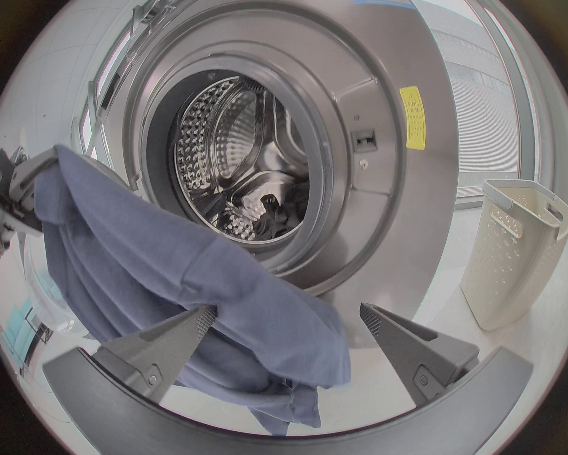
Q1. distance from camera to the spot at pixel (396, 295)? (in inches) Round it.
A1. 7 in

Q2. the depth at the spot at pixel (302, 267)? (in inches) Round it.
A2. 8 in

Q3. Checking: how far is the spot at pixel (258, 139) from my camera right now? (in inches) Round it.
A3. 16 in

